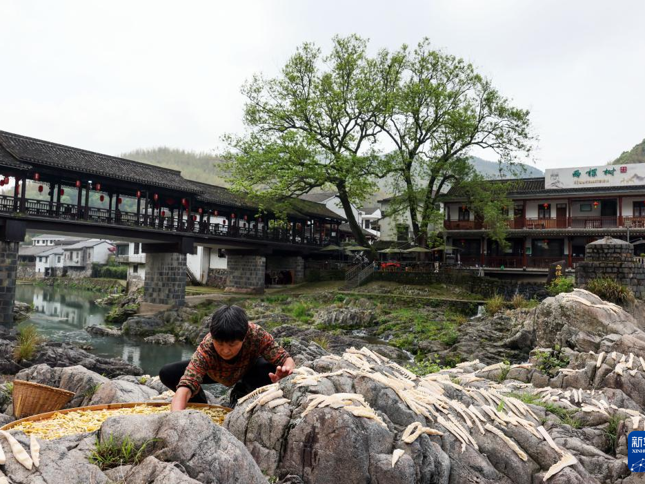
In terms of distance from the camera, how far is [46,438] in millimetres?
3462

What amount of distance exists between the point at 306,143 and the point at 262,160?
3057 mm

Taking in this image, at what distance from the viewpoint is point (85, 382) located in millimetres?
6987

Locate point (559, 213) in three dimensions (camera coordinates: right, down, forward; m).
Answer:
(16.92, -2.07, 31.82)

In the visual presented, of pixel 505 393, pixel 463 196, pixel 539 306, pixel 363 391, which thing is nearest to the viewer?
pixel 363 391

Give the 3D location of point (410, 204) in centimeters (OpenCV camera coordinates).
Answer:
(567, -246, 2901)

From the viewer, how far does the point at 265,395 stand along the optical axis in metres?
3.90

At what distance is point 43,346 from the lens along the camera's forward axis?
48.7 ft

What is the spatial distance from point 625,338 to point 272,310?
1916cm

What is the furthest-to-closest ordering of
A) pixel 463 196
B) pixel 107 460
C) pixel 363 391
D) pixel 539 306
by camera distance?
pixel 463 196 > pixel 539 306 > pixel 363 391 > pixel 107 460

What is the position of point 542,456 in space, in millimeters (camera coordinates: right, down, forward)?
(2200, 2136, 4462)

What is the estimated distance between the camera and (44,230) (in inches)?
953

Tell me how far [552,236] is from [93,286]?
46.2 m

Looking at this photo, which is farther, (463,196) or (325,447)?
(463,196)

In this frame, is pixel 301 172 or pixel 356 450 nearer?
pixel 356 450

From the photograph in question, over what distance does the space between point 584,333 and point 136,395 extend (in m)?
9.72

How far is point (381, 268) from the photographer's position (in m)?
31.6

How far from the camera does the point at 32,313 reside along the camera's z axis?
30.3 metres

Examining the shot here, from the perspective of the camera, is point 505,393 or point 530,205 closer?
point 505,393

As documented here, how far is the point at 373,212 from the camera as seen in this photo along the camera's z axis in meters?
57.8

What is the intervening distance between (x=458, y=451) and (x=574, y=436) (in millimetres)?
2681

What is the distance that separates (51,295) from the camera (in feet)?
148

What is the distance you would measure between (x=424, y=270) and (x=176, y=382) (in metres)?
26.1
